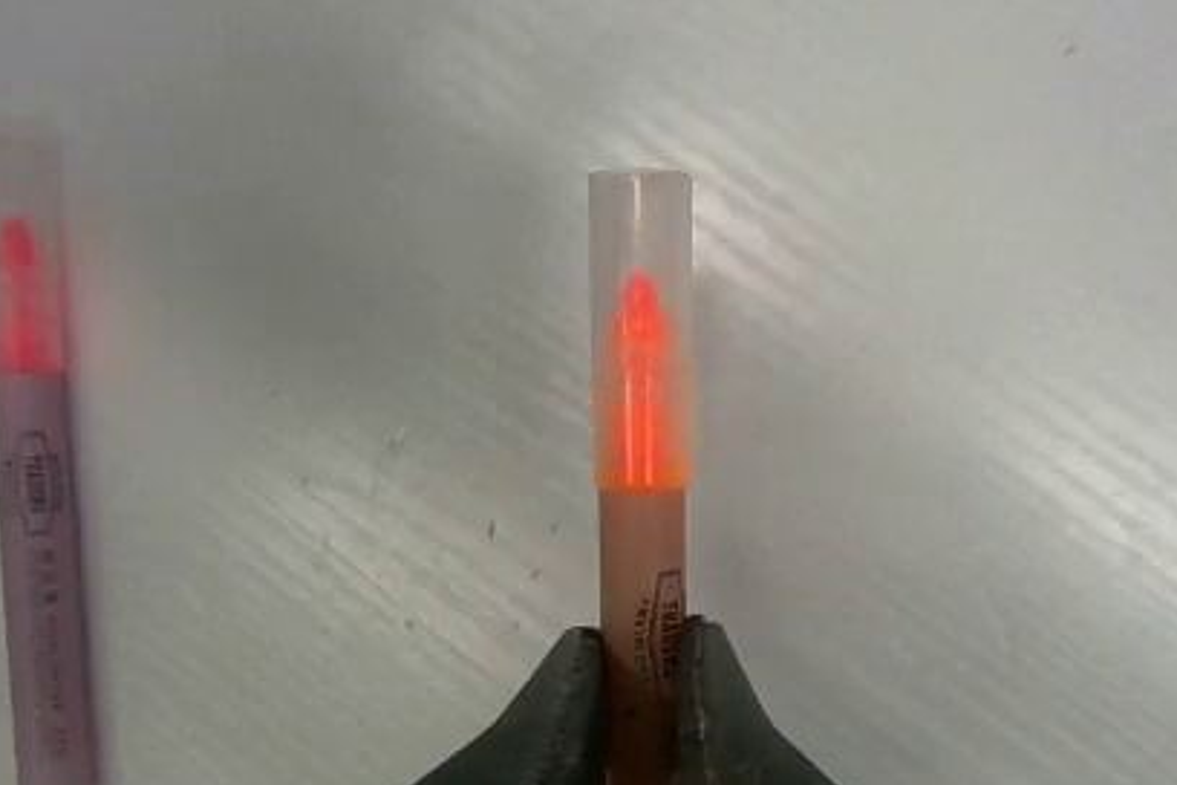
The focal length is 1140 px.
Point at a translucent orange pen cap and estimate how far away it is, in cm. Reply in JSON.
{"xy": [638, 209], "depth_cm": 16.9}
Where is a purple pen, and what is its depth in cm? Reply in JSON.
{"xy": [18, 191], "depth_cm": 18.4}
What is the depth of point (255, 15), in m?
0.179
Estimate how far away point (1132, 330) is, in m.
0.175
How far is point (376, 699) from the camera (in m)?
0.189
